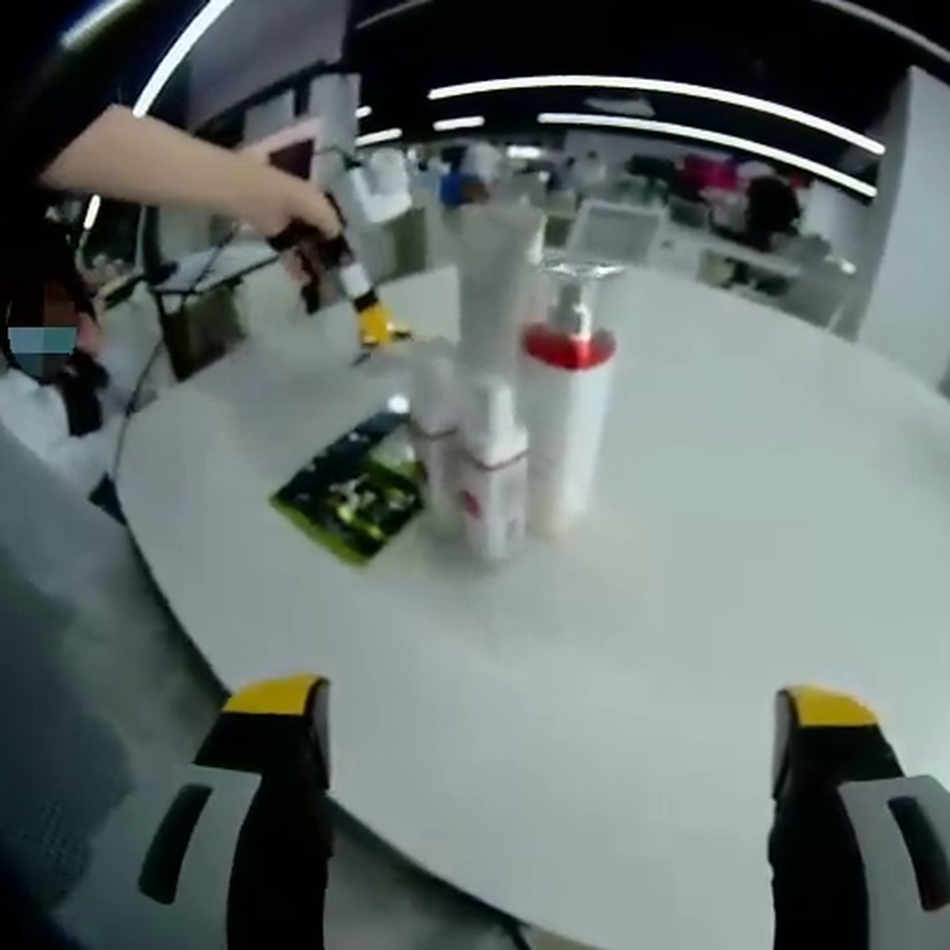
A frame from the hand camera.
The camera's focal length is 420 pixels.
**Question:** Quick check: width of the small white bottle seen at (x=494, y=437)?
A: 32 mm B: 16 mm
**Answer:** A

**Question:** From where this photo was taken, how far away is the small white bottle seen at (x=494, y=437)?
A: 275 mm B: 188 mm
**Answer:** B

